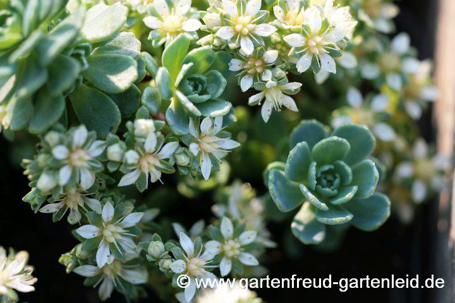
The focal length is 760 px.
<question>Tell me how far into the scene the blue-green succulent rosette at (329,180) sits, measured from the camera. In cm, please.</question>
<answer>Close to 13.7cm.</answer>
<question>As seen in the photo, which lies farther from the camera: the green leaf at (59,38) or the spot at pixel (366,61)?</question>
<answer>The spot at pixel (366,61) is further.</answer>
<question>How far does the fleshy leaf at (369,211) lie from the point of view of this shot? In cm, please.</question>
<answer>13.8cm from the camera.</answer>
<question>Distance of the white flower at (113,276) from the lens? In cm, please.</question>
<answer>It's about 13.5cm away.</answer>
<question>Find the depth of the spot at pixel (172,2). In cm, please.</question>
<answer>I'd say 13.3cm.</answer>
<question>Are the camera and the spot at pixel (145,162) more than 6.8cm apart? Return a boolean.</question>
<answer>True</answer>
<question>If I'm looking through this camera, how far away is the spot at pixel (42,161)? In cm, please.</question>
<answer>About 11.6cm.</answer>
